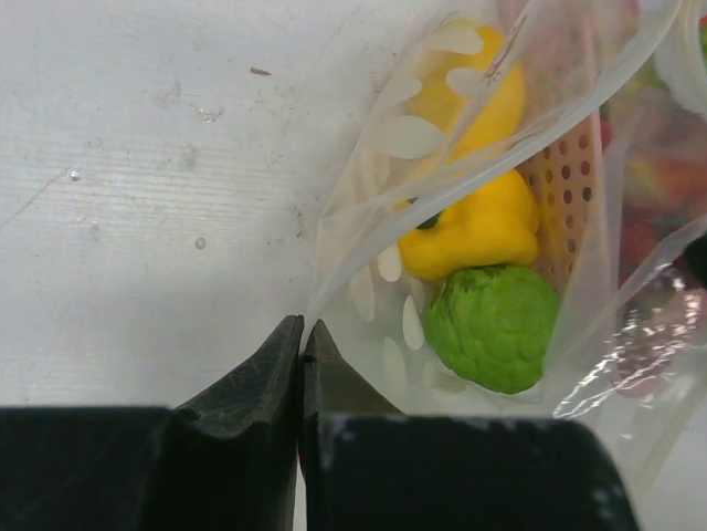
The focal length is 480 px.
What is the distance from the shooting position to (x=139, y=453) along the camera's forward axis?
3.1cm

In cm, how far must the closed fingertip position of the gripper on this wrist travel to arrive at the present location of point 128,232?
16.8

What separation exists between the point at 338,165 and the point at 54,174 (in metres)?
0.165

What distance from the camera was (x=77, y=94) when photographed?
10.07 inches

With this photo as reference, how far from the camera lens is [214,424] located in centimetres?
6.8

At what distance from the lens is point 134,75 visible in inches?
10.44

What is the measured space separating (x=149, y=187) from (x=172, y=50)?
81 mm

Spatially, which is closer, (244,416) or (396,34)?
(244,416)

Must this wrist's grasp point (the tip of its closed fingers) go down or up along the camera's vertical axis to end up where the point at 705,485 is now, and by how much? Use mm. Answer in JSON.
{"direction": "down", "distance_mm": 167}

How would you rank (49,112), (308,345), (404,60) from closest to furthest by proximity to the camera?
(308,345) → (49,112) → (404,60)

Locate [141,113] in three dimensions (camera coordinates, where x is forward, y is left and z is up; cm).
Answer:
(26.7, 12.2, 8.7)

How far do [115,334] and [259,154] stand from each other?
0.444 feet

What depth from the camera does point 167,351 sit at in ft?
0.898

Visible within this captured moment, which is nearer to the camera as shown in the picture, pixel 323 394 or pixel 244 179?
pixel 323 394

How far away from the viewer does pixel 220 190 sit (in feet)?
0.927

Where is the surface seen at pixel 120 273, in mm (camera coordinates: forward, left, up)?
(265, 133, -5)

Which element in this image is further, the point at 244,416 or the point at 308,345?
the point at 308,345

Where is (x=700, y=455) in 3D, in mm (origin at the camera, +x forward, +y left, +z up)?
(416, -292, -160)

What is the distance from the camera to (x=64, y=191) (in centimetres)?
25.4

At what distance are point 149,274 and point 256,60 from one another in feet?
0.473

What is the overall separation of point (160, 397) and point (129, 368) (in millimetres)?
25

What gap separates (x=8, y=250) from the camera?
24.6 centimetres

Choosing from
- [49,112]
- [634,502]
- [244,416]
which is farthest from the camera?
[634,502]

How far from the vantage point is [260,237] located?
0.954ft

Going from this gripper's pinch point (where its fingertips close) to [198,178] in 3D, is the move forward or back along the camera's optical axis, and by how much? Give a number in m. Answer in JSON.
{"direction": "forward", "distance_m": 0.130}

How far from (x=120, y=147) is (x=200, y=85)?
0.193 ft

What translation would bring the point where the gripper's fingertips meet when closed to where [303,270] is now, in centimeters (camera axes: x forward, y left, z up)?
(15.2, 1.7, 1.6)
